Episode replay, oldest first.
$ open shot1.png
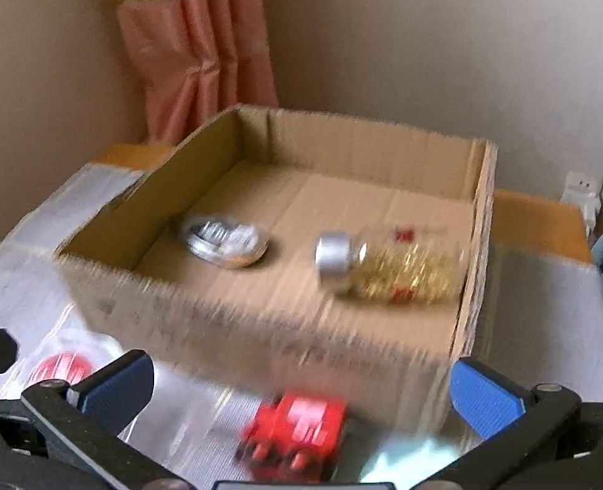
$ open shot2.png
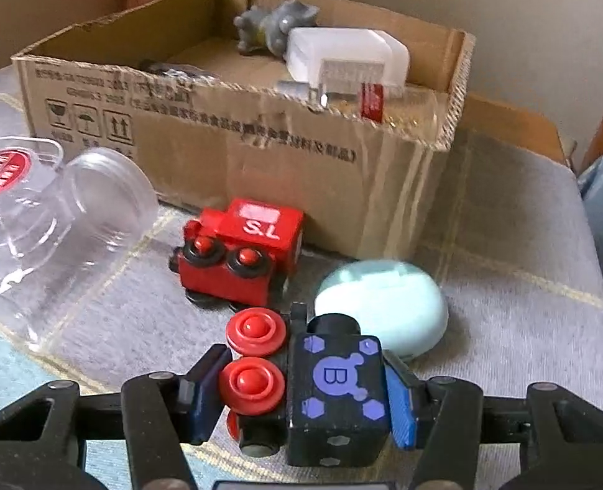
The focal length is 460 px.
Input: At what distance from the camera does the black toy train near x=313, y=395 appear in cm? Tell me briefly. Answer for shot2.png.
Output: The black toy train near x=313, y=395 sits about 11.8 centimeters away.
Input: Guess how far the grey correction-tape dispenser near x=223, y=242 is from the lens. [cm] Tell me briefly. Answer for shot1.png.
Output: The camera is 34.6 centimeters from the grey correction-tape dispenser near x=223, y=242.
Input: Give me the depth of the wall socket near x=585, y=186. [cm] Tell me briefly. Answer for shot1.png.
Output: Maybe 84.1 centimeters.
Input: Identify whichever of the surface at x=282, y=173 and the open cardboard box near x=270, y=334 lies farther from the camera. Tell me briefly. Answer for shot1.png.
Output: The surface at x=282, y=173.
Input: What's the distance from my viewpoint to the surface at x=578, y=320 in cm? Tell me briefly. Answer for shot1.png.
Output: Estimated at 30.5 centimeters.
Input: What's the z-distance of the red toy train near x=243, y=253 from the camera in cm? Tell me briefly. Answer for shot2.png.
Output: 19.4 centimeters or so.
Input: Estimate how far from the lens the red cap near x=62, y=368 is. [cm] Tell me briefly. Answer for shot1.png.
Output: Somewhere near 24.9 centimeters.
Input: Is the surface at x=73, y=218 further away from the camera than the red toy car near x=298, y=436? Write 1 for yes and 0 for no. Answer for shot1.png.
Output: 1
